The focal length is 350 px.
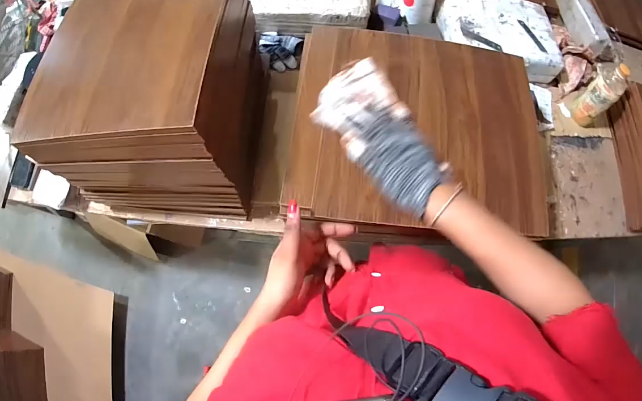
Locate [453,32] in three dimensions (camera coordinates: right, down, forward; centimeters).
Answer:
(28.9, -36.1, 65.5)

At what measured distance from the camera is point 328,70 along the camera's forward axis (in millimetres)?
498

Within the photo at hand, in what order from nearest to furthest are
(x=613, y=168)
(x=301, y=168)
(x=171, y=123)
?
(x=171, y=123), (x=301, y=168), (x=613, y=168)

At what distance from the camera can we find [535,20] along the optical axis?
635 mm

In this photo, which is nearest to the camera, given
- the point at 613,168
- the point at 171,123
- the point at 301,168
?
the point at 171,123

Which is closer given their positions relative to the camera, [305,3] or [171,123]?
[171,123]

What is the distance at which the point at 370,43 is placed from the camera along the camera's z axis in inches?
20.22

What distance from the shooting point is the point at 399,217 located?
1.410ft

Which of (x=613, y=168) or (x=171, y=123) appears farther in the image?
(x=613, y=168)

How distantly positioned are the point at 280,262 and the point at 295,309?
5.7 cm

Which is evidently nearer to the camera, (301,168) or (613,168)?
(301,168)

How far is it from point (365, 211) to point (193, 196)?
27.9cm

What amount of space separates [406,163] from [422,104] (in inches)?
5.29

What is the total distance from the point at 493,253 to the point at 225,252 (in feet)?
4.214

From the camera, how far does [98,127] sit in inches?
13.55

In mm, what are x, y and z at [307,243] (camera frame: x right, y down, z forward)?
(-17, 54, 432)

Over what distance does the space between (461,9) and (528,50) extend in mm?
175

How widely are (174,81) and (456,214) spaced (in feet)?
1.155

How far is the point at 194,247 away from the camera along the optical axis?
4.763ft

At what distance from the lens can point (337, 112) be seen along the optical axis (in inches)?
17.64

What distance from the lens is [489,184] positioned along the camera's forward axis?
0.437 metres

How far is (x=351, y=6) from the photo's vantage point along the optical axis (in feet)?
2.125

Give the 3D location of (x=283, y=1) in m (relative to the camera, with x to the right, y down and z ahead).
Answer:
(-0.082, -0.426, 0.660)
